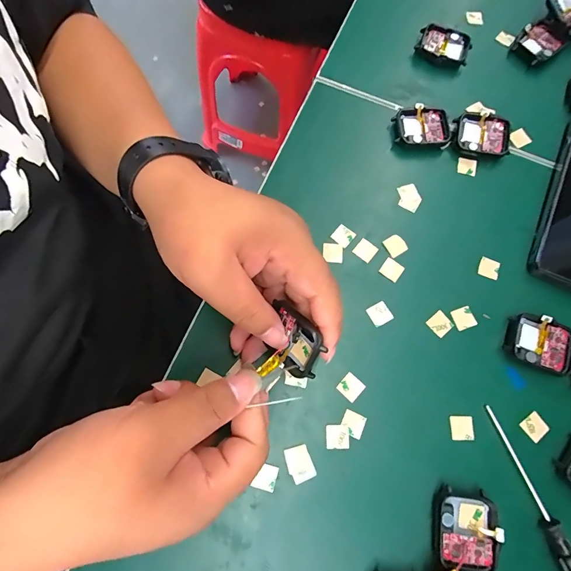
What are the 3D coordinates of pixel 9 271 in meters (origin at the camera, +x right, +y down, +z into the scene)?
(-0.184, -0.010, 0.231)

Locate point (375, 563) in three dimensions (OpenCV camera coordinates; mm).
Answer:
(56, 174, 218)

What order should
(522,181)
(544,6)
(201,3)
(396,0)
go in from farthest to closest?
(201,3), (396,0), (544,6), (522,181)

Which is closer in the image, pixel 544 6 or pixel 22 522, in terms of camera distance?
pixel 22 522

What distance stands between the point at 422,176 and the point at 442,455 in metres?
0.215

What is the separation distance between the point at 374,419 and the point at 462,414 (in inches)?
2.42

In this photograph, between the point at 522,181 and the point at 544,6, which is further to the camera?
the point at 544,6

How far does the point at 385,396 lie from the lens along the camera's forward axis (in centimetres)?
24.6

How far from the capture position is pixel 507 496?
22.7 centimetres

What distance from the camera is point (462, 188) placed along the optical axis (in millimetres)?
291

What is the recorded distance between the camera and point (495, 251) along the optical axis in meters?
0.276

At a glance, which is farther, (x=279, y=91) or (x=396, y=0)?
(x=279, y=91)

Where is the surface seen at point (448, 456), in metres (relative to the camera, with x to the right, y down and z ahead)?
(0.111, 0.116, 0.235)

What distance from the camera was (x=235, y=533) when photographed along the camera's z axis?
0.221m

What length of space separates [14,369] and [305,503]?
8.45 inches

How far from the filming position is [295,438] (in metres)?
0.234

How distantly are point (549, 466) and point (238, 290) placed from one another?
0.238 metres

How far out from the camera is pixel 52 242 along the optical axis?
0.250 meters

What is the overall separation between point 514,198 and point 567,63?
154mm

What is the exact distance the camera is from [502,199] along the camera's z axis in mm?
289

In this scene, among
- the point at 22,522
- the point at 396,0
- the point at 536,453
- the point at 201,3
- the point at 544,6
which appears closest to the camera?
the point at 22,522

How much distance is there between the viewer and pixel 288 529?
0.223 metres

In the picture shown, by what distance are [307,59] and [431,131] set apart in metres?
0.613
